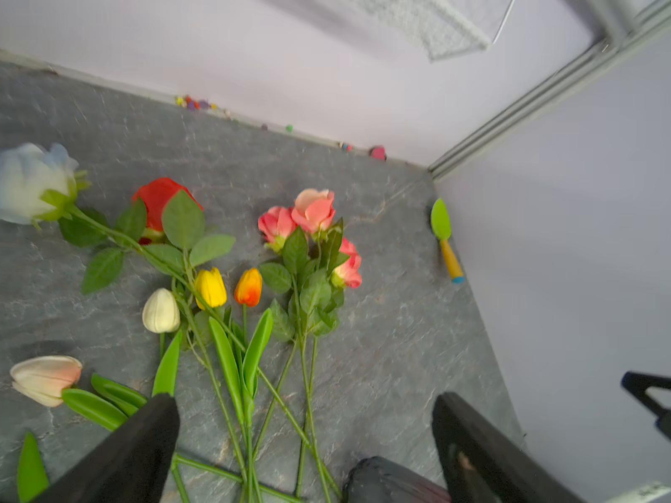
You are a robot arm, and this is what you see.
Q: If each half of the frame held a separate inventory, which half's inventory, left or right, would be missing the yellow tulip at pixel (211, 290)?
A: Right
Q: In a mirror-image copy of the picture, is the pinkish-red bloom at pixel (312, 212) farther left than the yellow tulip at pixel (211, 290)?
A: Yes
